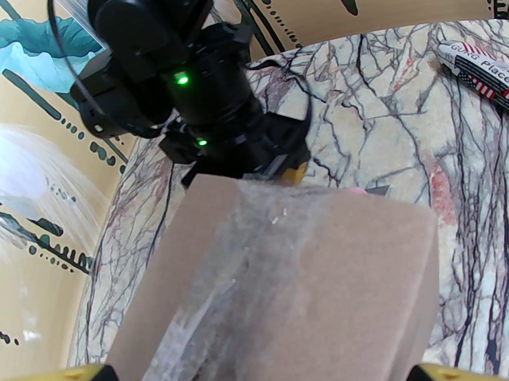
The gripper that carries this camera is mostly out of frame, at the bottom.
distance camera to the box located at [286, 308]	12.1 cm
